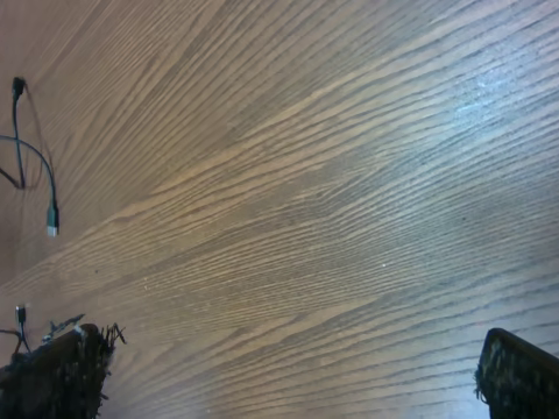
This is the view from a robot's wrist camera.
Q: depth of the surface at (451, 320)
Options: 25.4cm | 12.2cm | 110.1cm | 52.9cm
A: 25.4cm
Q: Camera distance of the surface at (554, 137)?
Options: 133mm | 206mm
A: 206mm
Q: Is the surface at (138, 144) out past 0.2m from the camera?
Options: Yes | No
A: Yes
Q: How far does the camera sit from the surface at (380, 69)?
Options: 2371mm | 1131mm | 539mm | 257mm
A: 257mm
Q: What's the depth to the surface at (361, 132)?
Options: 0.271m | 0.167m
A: 0.271m
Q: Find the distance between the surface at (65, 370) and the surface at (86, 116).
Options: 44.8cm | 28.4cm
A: 44.8cm
